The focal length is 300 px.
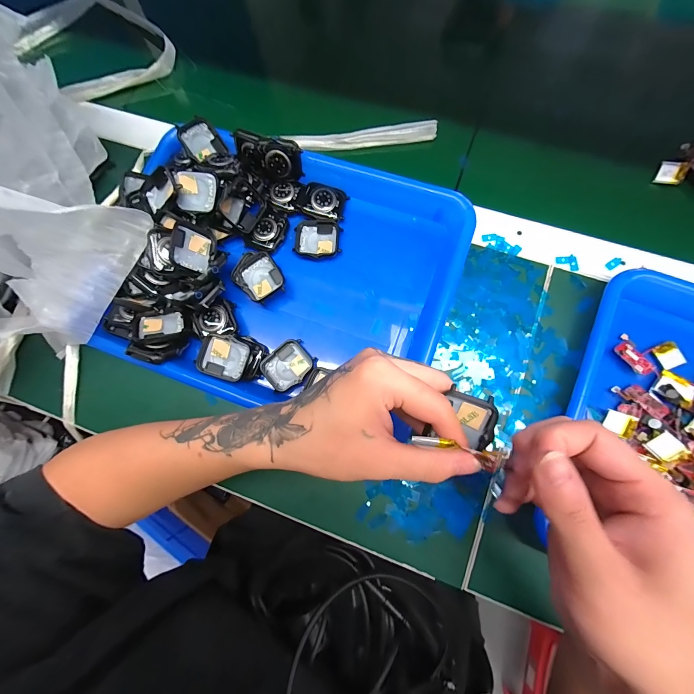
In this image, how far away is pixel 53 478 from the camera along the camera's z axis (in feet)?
0.728

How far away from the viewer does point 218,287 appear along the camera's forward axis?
0.277 metres

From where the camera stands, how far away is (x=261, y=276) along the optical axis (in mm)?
297

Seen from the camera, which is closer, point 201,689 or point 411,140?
point 201,689

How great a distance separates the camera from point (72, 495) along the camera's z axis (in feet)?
0.710

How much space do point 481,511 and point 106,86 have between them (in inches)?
23.68

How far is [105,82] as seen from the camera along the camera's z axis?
35.0cm

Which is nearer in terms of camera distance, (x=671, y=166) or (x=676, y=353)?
(x=676, y=353)

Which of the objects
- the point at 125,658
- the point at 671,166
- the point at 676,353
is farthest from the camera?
the point at 671,166

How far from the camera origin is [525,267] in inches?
11.63

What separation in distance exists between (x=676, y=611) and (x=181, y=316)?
369mm

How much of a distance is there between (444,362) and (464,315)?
0.167 ft

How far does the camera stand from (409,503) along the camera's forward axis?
0.872 ft

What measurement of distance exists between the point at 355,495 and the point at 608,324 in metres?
0.262

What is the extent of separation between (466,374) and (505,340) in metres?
0.049

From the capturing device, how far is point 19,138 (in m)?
0.258

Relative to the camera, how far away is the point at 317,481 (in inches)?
10.68

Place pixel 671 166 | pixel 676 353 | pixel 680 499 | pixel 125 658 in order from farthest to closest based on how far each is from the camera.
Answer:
pixel 671 166, pixel 676 353, pixel 125 658, pixel 680 499

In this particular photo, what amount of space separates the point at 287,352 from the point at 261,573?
0.268 m

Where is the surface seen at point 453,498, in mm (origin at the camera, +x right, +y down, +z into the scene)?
(92, 130, 261)

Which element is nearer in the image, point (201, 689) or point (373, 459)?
point (373, 459)

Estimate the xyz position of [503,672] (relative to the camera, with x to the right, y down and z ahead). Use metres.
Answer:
(0.190, 0.396, 0.369)

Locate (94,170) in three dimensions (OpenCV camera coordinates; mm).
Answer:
(-271, -189, 326)
